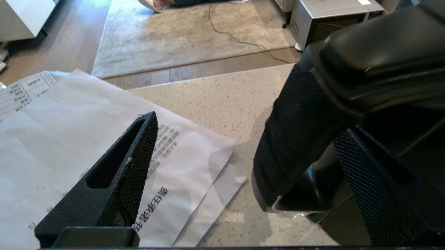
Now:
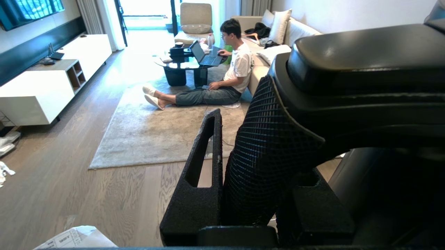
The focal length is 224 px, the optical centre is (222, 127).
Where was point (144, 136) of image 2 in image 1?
[143, 42]
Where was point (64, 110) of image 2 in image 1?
[49, 23]
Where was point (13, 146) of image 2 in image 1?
[4, 64]
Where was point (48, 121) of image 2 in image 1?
[33, 34]
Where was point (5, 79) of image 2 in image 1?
out of view
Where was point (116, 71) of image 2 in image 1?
out of view
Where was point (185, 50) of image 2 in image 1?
out of view
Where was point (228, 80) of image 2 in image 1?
out of view
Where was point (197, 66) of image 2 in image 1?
out of view
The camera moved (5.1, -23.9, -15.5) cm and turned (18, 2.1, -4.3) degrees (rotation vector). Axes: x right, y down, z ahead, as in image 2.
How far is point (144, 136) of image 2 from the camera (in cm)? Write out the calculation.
Same point in image 1: (143, 42)
Lens distortion: small
Without the rotation = (143, 42) rotated by (-18, -2.1, 4.3) degrees = (143, 110)
Parallax in y = 110 - 136 = -26 px
Pixels from centre = 110 - 127 = -17 px
Depth = (focal length * move down - pixels from centre * move ahead) / parallax = (224 * (-23.9) - (-17) * (-15.5)) / (-26) = (-5353.6 - 263.5) / (-26) = -5617.1 / (-26) = 216.0 cm
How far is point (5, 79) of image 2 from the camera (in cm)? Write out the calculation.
Same point in image 1: out of view, so can't triangulate
Estimated depth ~ 223.3 cm
